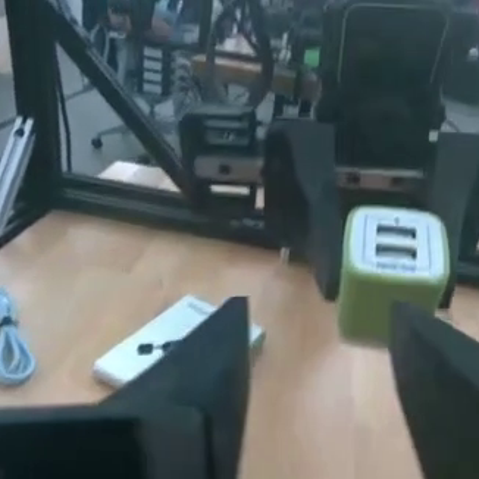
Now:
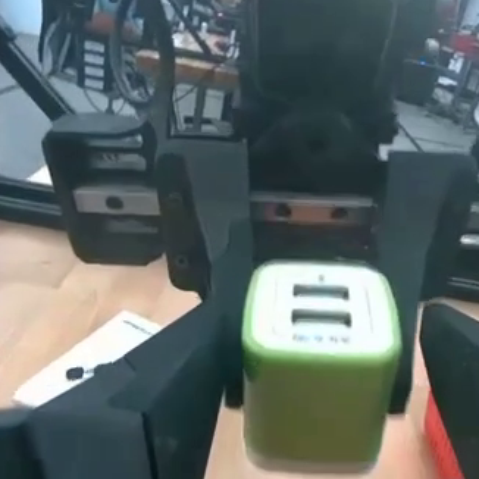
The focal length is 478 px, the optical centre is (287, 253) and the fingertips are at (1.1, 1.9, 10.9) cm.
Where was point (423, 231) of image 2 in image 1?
[461, 196]
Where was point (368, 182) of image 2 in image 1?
[420, 158]
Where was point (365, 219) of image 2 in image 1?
[416, 187]
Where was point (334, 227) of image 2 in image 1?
[392, 192]
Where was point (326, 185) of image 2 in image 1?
[388, 160]
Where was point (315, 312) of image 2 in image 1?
[392, 246]
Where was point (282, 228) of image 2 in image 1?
[352, 192]
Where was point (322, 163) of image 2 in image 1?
[387, 142]
